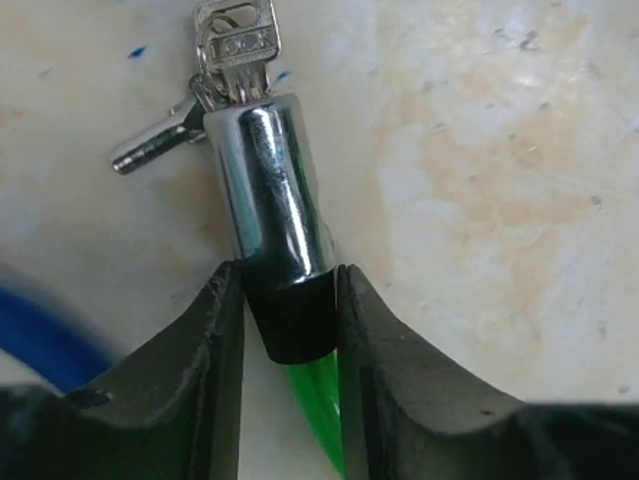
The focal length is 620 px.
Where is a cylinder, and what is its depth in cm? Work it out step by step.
Pixel: (254, 131)
Endpoints: (248, 102), (308, 359)
Apparent size = sqrt((308 - 248)^2 + (359 - 102)^2) = 264 px
Physical size: about 5.6 cm
Depth = focal length * physical size / apparent size = 620 * 5.6 / 264 = 13.2 cm
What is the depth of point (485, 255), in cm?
15.6
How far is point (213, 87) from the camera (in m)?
0.142
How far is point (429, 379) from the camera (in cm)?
8.1
